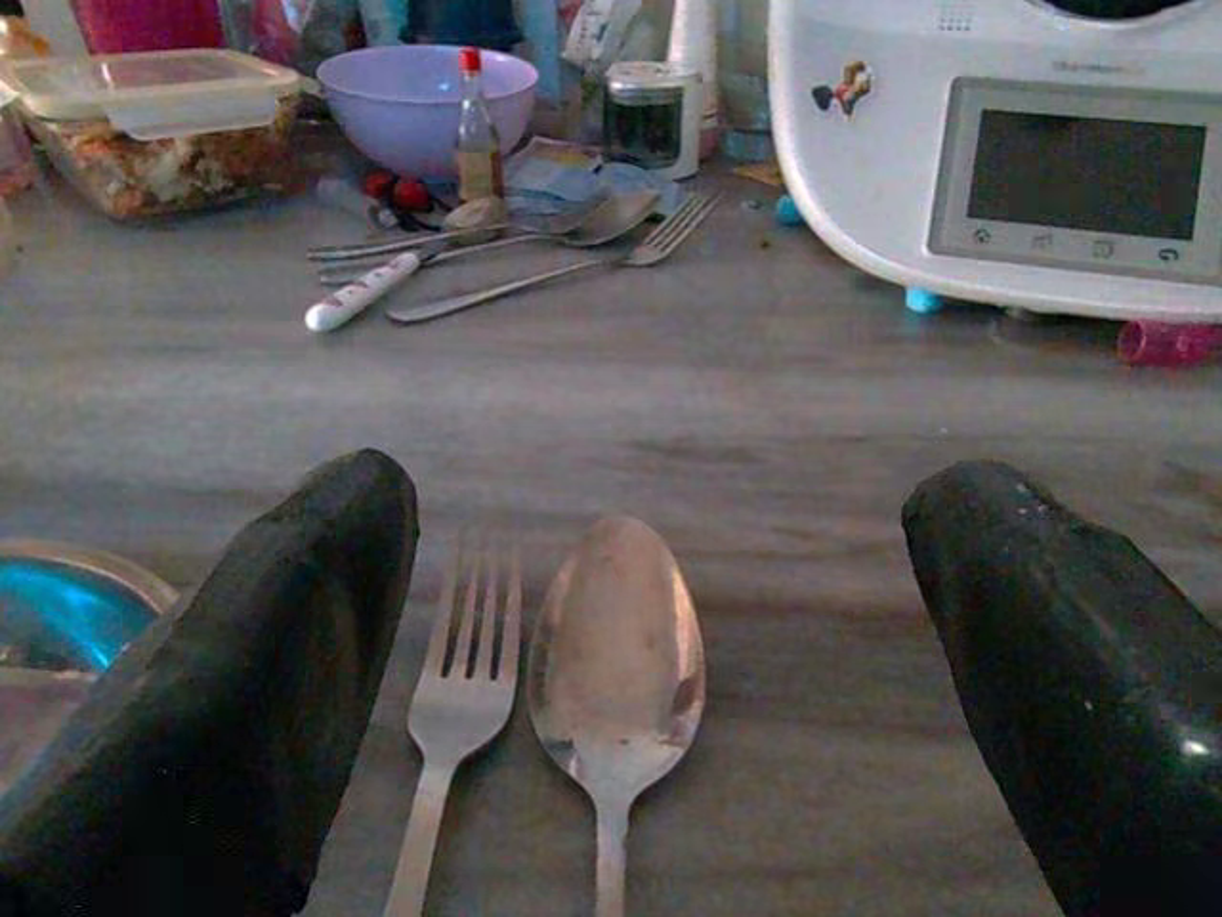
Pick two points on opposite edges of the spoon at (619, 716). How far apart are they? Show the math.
Physical size ≈ 3.8 cm
Edge pixels: (529, 716), (701, 716)
Size in pixels = 701 − 529 = 172 px
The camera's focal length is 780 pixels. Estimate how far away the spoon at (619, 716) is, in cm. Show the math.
Distance = focal length × physical size / size in pixels = 780 × 3.8 / 172 = 17.2 cm
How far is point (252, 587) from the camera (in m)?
0.066
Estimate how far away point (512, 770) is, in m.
0.159
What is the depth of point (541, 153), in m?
0.500
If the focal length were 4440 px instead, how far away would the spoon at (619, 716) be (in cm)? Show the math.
Distance = focal length × physical size / size in pixels = 4440 × 3.8 / 172 = 98.1 cm
